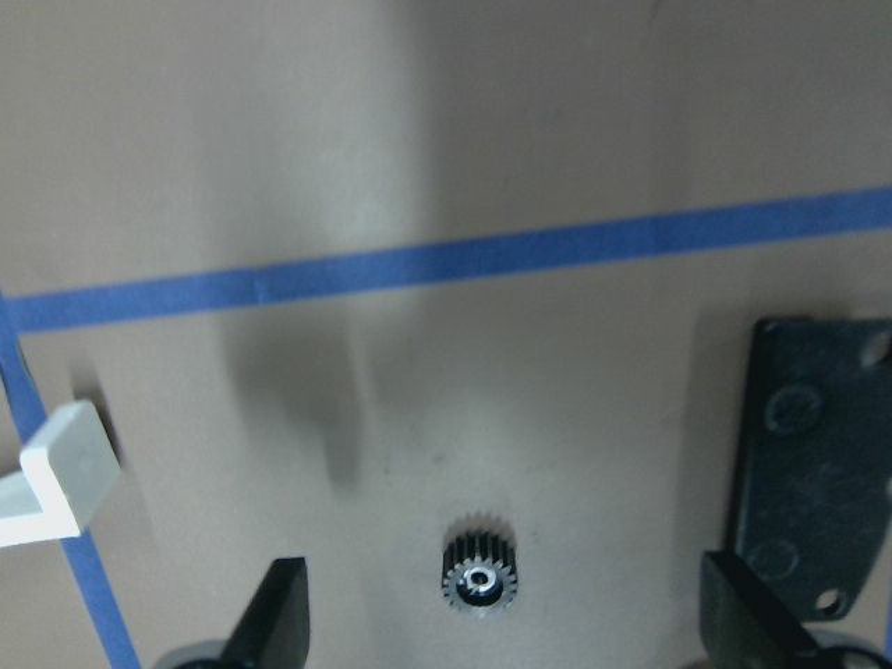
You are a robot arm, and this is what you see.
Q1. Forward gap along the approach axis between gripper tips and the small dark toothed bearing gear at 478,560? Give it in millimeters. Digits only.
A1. 18

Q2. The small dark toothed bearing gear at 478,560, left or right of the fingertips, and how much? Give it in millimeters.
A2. left 5

